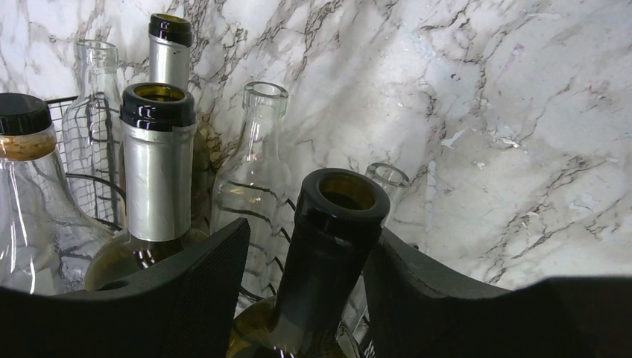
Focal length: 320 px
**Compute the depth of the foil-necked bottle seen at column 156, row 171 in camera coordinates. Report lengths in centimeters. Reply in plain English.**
The foil-necked bottle seen at column 156, row 171 appears at a camera distance of 13.5 centimetres.

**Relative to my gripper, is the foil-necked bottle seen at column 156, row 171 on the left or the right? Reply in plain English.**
To grasp the foil-necked bottle seen at column 156, row 171, the jaws have to slide left.

